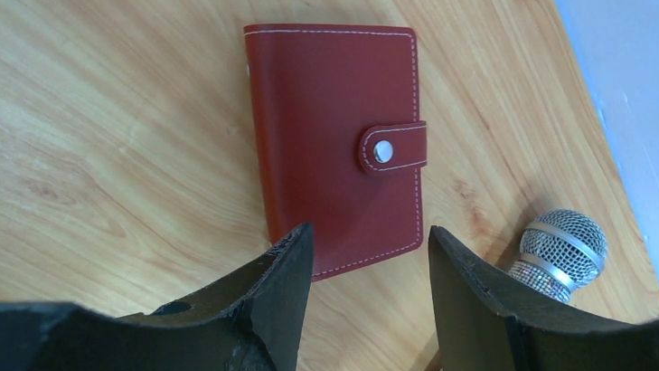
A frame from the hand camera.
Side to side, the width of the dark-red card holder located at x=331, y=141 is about 8 cm.
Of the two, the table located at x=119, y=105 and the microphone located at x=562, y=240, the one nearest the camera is the table.
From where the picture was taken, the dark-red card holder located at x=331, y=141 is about 16 cm away.
